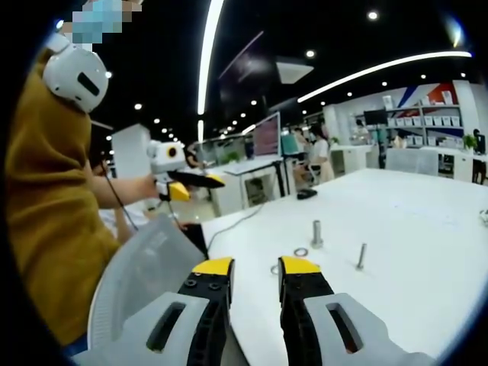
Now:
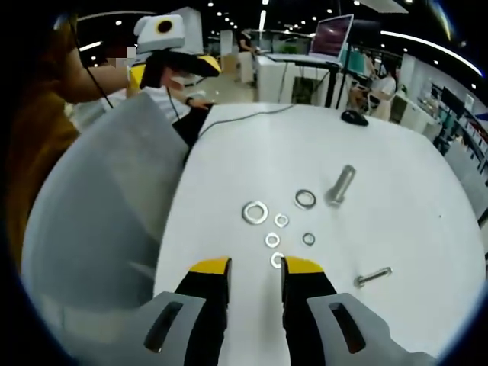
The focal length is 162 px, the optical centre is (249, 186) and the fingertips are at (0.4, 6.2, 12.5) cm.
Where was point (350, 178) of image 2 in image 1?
[319, 226]
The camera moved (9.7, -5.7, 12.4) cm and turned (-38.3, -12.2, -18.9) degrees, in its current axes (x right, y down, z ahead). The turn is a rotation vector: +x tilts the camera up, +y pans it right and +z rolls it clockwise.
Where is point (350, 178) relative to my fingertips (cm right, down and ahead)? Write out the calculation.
Match in image 1: (319, 226)
Lens distortion: too large to triangulate
Estimated depth ~ 17.8 cm
Right of the camera ~ 12.9 cm
Down from the camera ~ -1.0 cm
Offset = (right, down, depth) - fingertips = (12.9, -1.0, 17.8) - (0.4, 6.2, 12.5) = (12.5, -7.2, 5.3) cm
Is that point where the fingertips would close? no
